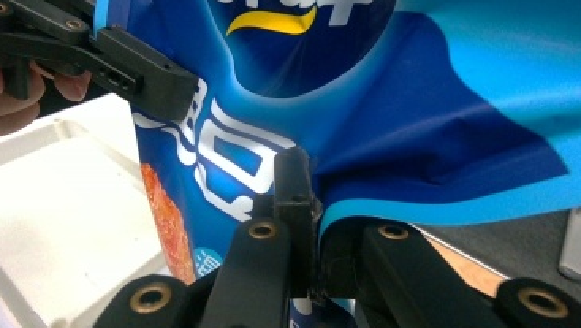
Of the two, the surface at x=281, y=238 and the surface at x=178, y=73, the farther is the surface at x=178, y=73.
The estimated depth of the surface at x=526, y=274 from the camera is 122 cm.
Looking through the camera, the surface at x=198, y=208 is about 15 cm away.
Of the surface at x=133, y=251 and the surface at x=168, y=35, the more remote from the camera is the surface at x=133, y=251.
